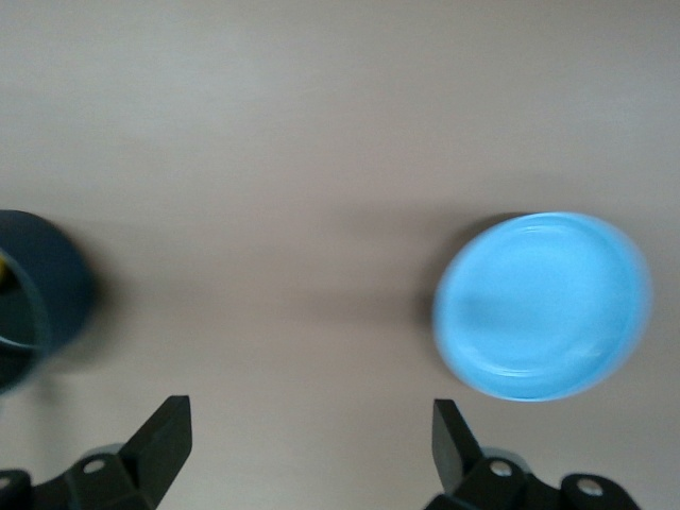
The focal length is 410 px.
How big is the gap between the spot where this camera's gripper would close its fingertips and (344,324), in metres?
0.269

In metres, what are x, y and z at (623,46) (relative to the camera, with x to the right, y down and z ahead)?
(0.246, -0.185, 0.358)

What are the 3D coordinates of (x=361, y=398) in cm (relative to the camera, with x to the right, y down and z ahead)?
(2.1, 15.8, 45.4)

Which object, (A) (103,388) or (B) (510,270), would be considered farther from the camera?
(A) (103,388)

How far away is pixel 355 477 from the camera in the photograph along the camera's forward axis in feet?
1.579

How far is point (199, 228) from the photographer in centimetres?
41.1

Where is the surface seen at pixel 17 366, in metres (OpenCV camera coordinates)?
(-0.334, 0.113, 0.419)

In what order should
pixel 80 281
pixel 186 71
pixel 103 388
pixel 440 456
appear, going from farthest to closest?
pixel 103 388 → pixel 80 281 → pixel 186 71 → pixel 440 456

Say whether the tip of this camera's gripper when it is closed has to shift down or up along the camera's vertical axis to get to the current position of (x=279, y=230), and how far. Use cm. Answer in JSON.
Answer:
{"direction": "up", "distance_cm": 8.6}

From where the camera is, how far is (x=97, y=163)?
1.304 feet

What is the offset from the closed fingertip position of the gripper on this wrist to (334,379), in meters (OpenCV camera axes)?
(0.001, 0.075, 0.285)

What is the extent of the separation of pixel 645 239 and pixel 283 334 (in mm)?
376

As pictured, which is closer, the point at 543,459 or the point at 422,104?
the point at 422,104

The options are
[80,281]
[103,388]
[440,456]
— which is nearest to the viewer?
[440,456]

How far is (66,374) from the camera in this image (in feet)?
1.501

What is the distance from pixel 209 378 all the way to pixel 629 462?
0.485 metres

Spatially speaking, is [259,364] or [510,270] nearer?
[510,270]

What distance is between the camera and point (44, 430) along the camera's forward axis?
0.477 m

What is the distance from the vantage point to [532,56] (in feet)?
1.188

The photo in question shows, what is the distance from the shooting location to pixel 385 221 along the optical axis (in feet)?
1.324

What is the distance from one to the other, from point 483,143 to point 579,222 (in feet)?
0.389

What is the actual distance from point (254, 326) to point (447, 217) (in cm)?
22.9

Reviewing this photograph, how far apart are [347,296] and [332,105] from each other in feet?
0.614

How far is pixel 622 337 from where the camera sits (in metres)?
0.410

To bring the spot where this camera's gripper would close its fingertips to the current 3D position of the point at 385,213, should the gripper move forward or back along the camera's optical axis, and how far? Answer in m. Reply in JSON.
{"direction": "forward", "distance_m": 0.238}

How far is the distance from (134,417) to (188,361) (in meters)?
0.101

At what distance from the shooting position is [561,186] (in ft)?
1.279
